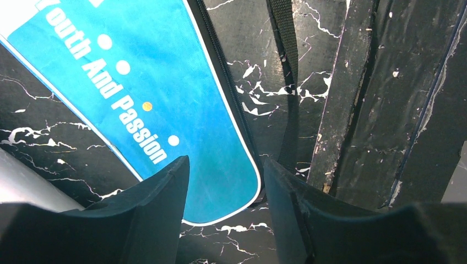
Distance between end-effector fingertips and the strap at <283, 33>? In cm, please. Reply in plain English.

About 13.1 centimeters.

